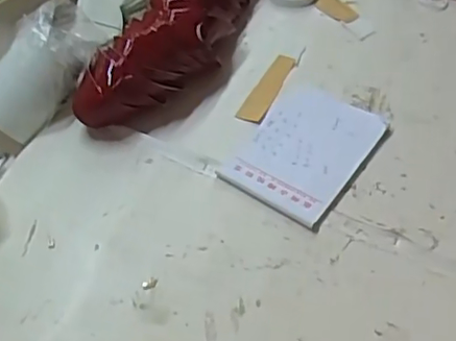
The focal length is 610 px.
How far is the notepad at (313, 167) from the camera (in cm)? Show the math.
Endpoints: (342, 101), (265, 203)
Physical size ≈ 17.2 cm
Size in pixels = sqrt((342 - 265)^2 + (203 - 101)^2) = 128 px
Depth = focal length * physical size / size in pixels = 610 * 17.2 / 128 = 82.0 cm
